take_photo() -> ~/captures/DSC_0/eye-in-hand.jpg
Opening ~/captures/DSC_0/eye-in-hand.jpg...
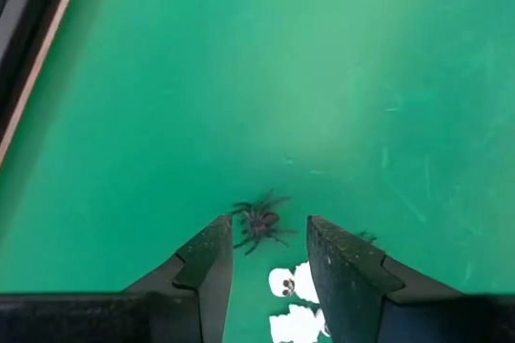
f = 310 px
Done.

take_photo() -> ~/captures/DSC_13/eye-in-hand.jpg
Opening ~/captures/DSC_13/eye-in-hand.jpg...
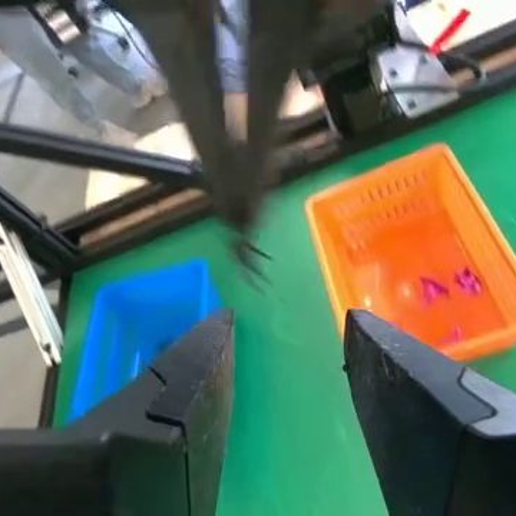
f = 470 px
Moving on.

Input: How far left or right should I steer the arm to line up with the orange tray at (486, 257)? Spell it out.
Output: Fourteen centimetres right.
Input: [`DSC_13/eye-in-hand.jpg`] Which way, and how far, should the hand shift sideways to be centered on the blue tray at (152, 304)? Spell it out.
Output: Ten centimetres left.
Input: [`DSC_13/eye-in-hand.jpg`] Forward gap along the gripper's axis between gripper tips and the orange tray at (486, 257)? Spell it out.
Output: Twenty centimetres.
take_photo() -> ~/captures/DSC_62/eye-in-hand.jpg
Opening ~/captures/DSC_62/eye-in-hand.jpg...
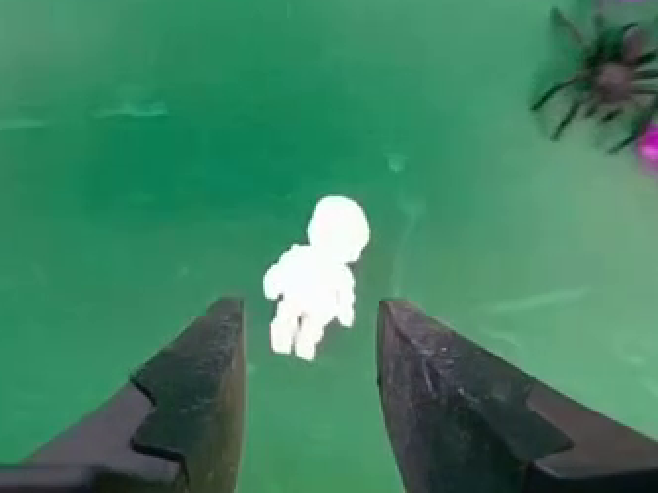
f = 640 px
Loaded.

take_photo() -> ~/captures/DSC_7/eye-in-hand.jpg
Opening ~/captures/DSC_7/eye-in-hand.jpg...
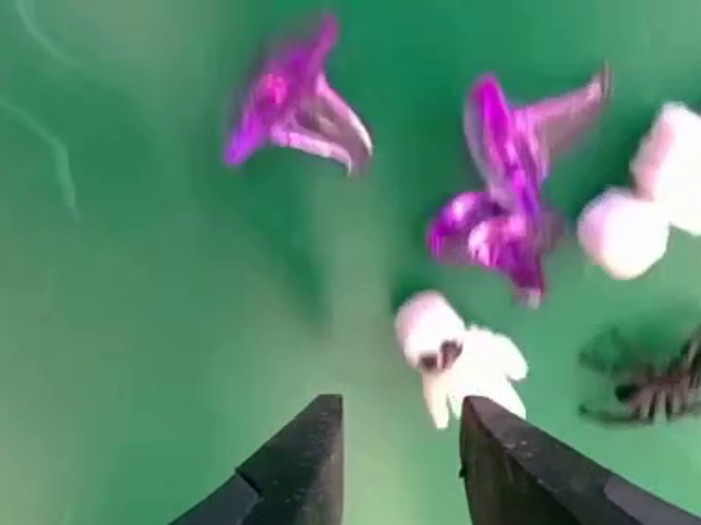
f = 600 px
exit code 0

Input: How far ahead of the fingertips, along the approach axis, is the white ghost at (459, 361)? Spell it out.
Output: One centimetre.
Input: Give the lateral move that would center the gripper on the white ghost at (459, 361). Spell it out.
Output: One centimetre right.
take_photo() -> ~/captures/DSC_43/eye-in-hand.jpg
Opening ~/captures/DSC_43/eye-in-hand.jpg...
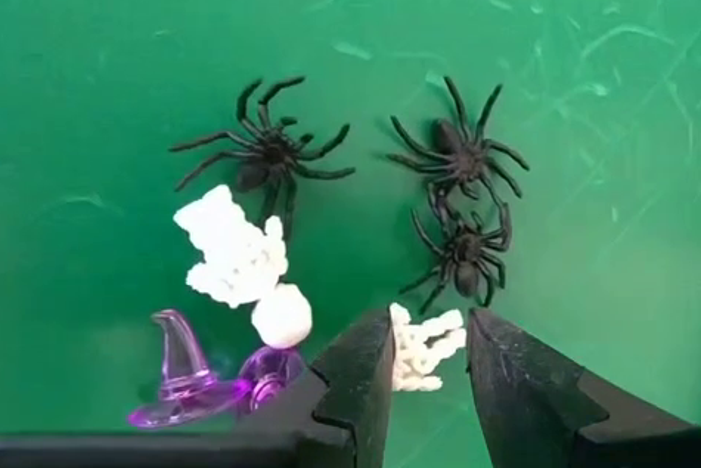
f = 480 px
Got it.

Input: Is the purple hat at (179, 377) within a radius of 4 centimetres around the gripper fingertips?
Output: No.
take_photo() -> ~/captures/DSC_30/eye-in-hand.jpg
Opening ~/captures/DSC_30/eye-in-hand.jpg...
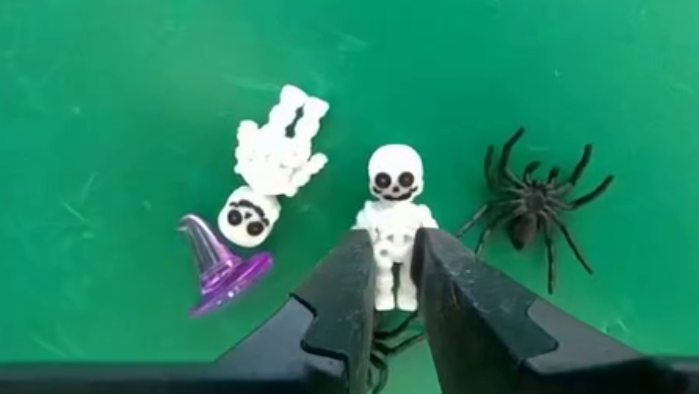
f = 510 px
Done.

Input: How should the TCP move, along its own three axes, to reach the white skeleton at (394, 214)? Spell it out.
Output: Zero centimetres left, then one centimetre up, then zero centimetres forward.
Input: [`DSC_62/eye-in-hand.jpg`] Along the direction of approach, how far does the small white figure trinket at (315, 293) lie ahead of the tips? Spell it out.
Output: Four centimetres.
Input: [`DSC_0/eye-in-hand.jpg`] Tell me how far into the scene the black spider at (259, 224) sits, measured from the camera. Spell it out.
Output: Fifteen centimetres.
